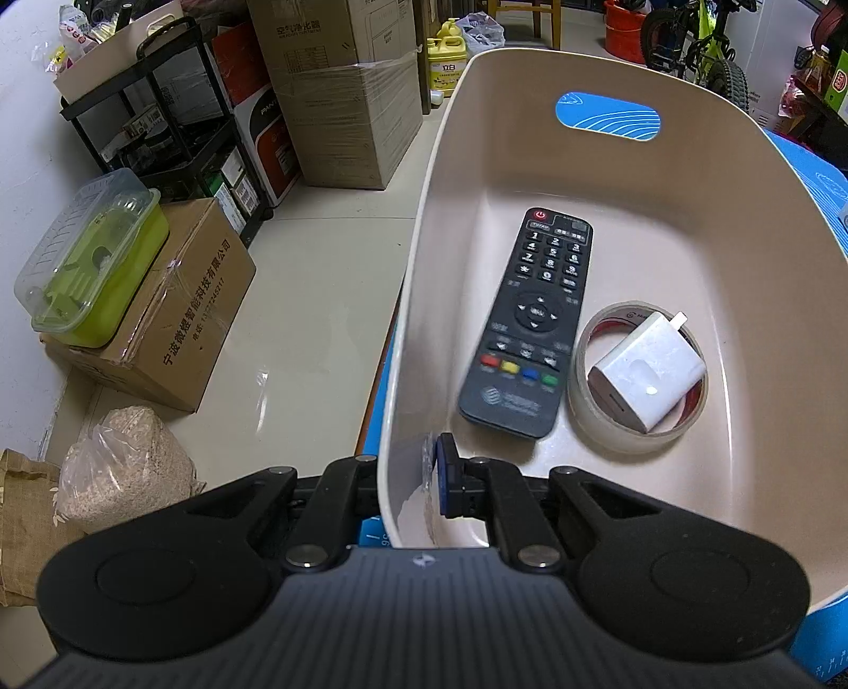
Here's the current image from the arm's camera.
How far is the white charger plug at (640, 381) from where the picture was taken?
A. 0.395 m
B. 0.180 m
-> B
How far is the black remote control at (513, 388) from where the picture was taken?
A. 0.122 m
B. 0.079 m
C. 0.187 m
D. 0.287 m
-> C
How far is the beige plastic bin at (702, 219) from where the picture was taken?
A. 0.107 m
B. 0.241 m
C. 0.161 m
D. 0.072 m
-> B
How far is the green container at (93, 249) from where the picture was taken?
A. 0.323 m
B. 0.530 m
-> B
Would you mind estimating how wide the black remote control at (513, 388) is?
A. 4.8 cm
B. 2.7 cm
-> A
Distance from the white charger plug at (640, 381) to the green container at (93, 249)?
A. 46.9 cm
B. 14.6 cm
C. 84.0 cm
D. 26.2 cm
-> C
